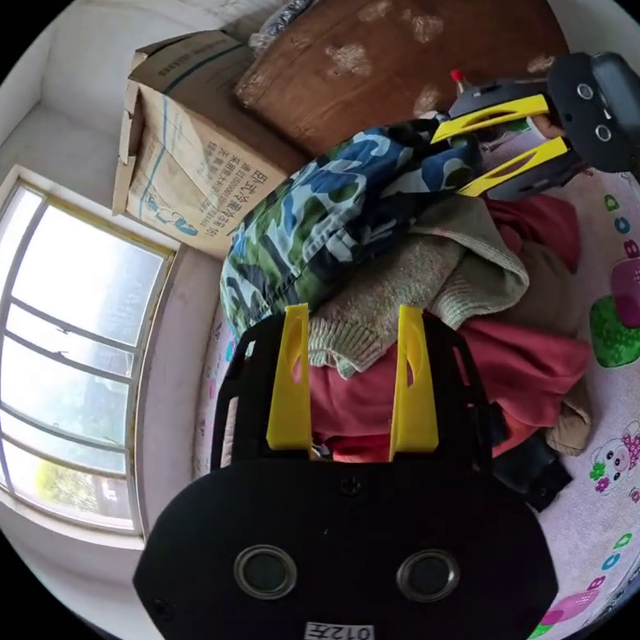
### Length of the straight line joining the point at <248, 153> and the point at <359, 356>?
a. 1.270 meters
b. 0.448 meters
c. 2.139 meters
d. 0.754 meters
d

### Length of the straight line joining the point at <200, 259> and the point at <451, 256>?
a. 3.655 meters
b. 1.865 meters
b

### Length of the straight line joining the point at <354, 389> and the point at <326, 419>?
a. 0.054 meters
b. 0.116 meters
a

